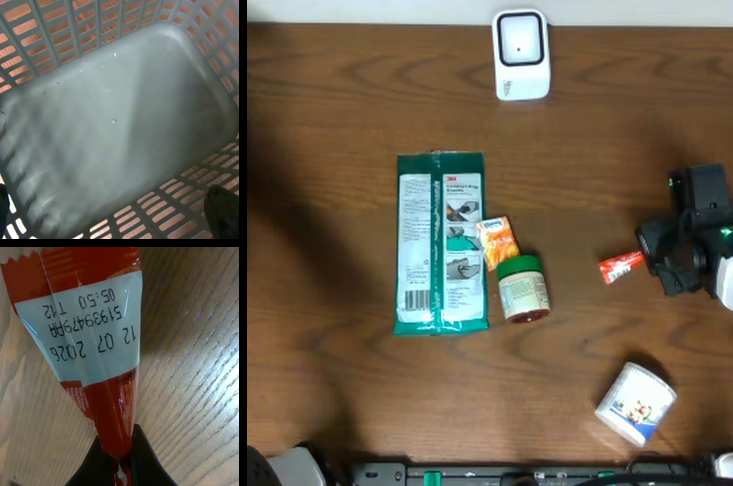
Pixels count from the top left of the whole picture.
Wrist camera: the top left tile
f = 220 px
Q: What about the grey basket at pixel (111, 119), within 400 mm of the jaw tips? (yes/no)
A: yes
